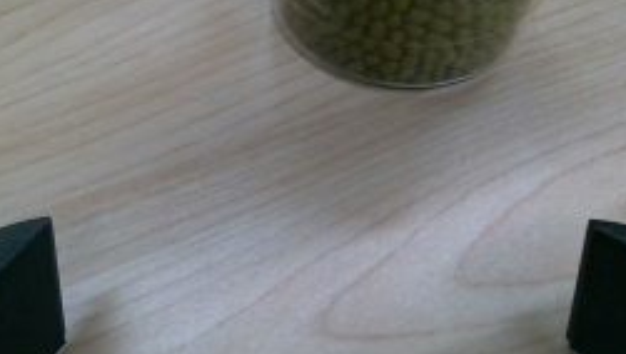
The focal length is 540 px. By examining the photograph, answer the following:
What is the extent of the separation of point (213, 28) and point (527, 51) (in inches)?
3.04

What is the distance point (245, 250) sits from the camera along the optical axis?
0.106 meters

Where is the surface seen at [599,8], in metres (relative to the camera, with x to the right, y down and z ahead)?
(0.072, -0.043, 0.146)

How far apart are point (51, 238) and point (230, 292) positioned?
0.035 meters

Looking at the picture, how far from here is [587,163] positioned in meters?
0.121

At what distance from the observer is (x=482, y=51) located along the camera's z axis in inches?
4.89

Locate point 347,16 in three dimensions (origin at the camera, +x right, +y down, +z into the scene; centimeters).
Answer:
(0.7, -3.3, 11.5)

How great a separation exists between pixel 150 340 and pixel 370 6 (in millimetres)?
78

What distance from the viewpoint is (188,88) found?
0.127 m

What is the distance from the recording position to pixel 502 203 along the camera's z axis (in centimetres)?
11.5

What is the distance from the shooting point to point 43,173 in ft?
0.370

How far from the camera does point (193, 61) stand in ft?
0.430

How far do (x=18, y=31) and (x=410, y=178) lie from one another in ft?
0.343

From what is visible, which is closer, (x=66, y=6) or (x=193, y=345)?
(x=193, y=345)

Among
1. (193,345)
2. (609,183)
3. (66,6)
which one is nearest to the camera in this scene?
(193,345)

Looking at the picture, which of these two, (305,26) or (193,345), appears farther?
(305,26)

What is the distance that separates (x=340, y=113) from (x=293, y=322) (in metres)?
0.050

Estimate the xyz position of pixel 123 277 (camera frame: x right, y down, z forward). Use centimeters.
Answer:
(-3.7, 2.0, 10.2)

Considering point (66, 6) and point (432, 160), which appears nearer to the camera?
point (432, 160)

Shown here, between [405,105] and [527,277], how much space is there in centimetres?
4.6

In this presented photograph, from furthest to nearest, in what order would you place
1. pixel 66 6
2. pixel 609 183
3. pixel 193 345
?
pixel 66 6 > pixel 609 183 > pixel 193 345

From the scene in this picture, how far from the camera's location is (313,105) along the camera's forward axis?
0.126 m

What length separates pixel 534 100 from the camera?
5.10 inches
